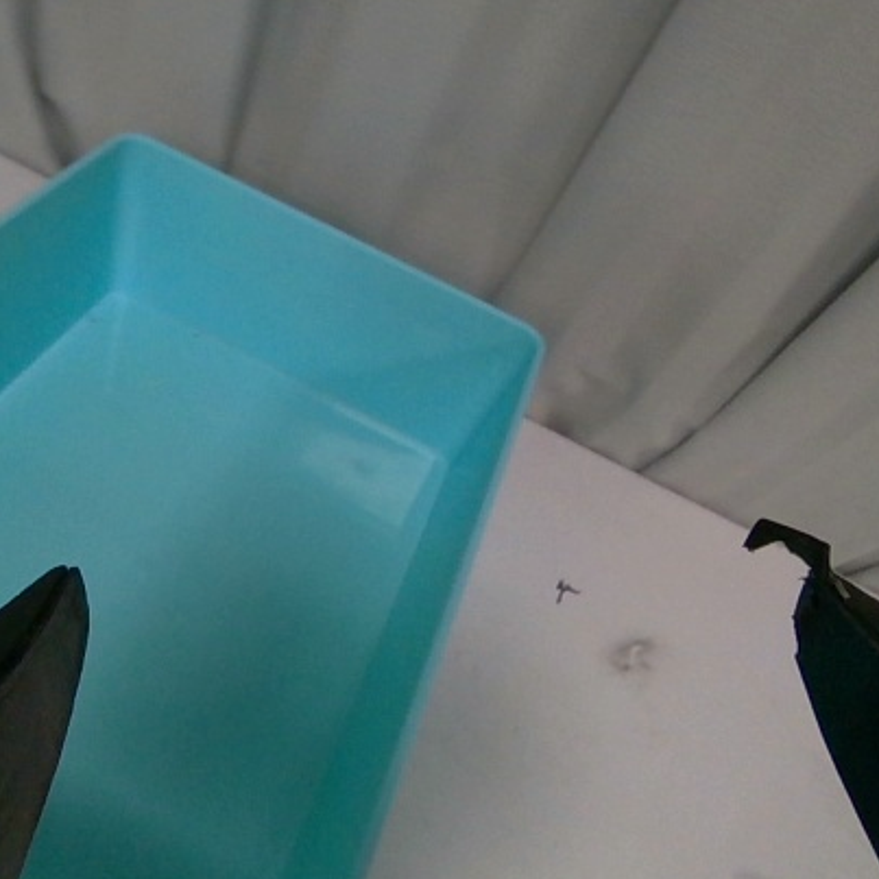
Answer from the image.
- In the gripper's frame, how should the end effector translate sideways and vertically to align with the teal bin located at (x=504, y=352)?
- 6.9 centimeters right; 12.8 centimeters down
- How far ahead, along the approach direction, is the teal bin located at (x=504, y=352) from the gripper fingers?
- Approx. 30.0 centimeters
